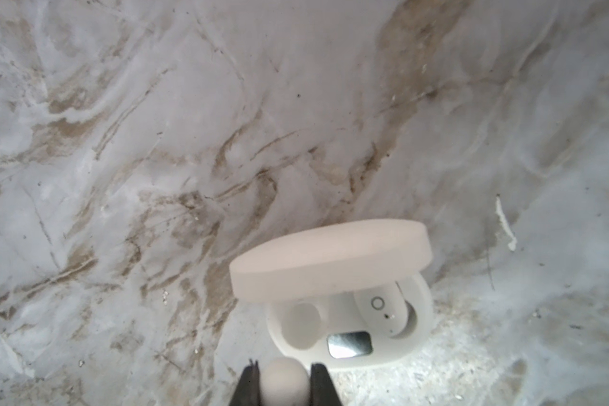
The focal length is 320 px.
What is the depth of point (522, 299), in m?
0.116
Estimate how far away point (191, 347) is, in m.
0.151
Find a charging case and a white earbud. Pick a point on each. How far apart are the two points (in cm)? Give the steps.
Charging case: at (303, 272), depth ≈ 8.0 cm
White earbud: at (379, 302), depth ≈ 10.5 cm
Difference across the image ≈ 3.0 cm
Depth difference = 10.5 - 8.0 = 2.5 cm
Straight-line distance = √(difference across the image² + depth difference²) = √(3.0² + 2.5²) = 3.9 cm
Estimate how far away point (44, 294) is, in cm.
16.9
